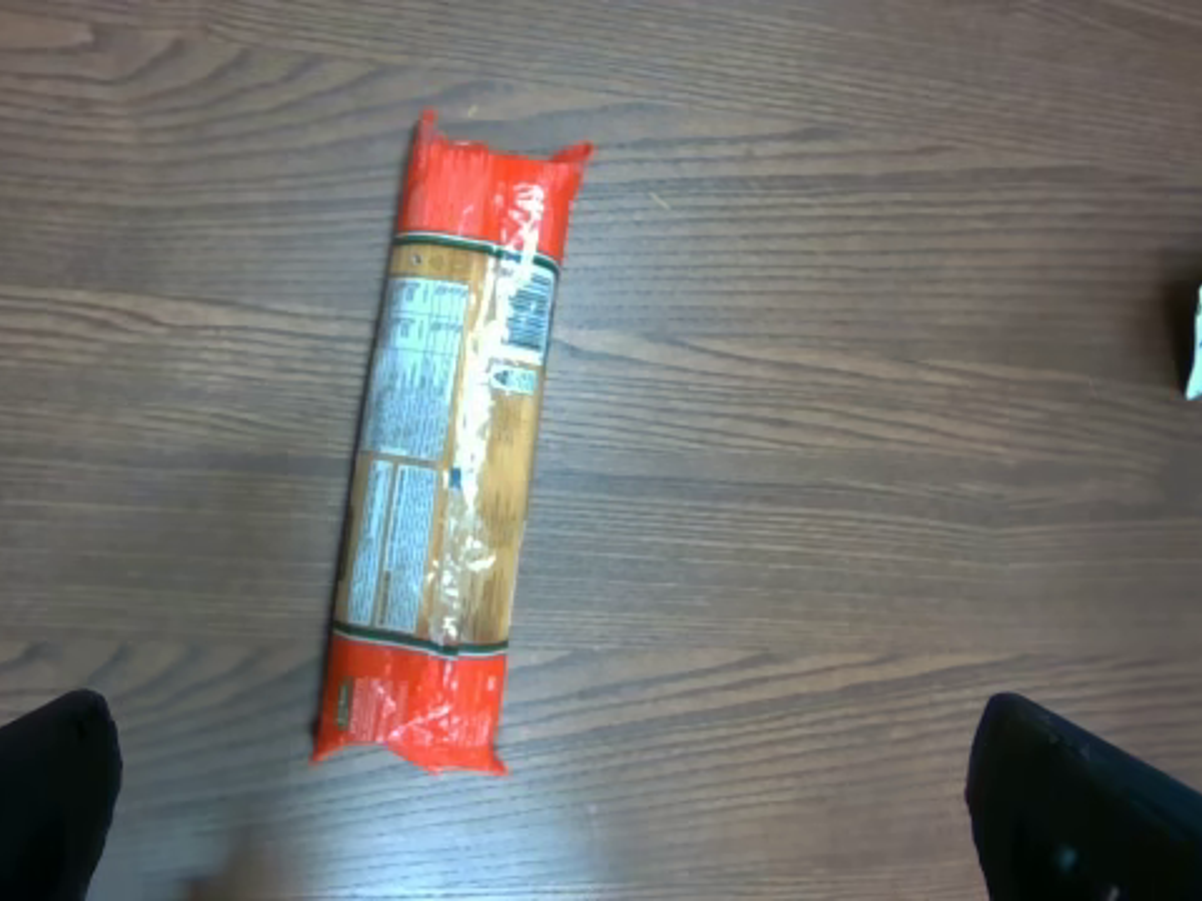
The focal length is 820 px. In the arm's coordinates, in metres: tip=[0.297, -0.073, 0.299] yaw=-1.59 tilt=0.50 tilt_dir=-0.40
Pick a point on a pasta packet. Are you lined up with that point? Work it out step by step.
Pasta packet: pixel (414, 687)
Spot straight below the gripper: (405, 533)
Error right in the picture: about 0.004 m
Error up in the picture: about -0.068 m
Picture right, in the arm's axes = (cos(yaw), sin(yaw)) = (cos(-1.59), sin(-1.59)) = (-0.019, -1.000)
Picture up, in the arm's axes = (-sin(yaw), cos(yaw)) = (1.000, -0.019)
Move = error right * picture right + error up * picture up = 0.004 * (-0.019, -1.000) + (-0.068) * (1.000, -0.019) = (-0.068, -0.003) m
New position = tip + move = (0.297, -0.073) + (-0.068, -0.003) = (0.229, -0.076) m
Distance to move = sqrt((-0.068)^2 + (-0.003)^2) = 0.068 m
Lined up (within 0.02 m)? 0.068 >= 0.02, so no
